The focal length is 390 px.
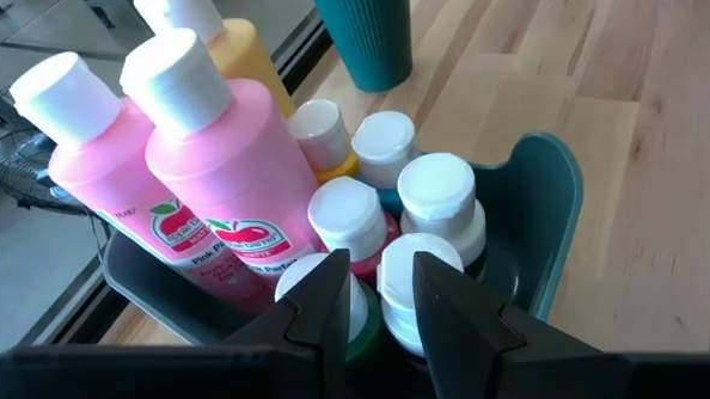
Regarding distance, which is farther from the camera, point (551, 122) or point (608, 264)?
point (551, 122)

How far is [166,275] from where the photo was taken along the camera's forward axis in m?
0.209

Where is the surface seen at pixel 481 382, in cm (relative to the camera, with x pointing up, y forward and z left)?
(-3.1, 6.5, -2.1)

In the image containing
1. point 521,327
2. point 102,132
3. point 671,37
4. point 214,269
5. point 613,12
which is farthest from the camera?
point 613,12

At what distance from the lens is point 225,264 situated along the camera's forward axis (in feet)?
0.626

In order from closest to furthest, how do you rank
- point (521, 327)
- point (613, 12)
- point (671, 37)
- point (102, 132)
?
1. point (521, 327)
2. point (102, 132)
3. point (671, 37)
4. point (613, 12)

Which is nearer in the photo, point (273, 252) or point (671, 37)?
point (273, 252)

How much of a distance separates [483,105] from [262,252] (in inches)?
8.54

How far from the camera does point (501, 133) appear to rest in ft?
0.909

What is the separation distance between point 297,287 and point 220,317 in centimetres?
16.7

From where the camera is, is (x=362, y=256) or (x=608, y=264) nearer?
(x=362, y=256)

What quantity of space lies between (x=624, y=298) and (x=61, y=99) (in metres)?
0.254

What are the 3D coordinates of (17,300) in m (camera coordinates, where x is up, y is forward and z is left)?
(-0.420, 1.560, 1.405)

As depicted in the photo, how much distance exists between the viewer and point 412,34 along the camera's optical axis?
15.06 inches

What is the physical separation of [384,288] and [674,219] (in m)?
0.186

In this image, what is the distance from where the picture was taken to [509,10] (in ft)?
1.189

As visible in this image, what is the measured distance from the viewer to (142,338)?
10.05 inches

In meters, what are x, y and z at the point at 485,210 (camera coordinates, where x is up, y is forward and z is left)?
(-0.006, 0.214, -0.072)

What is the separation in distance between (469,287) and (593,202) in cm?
18.6

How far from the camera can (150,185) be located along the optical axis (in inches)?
5.77

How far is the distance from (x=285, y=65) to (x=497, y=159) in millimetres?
224

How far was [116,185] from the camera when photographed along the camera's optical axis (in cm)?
14.0

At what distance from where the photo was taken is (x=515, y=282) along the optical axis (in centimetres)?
20.8
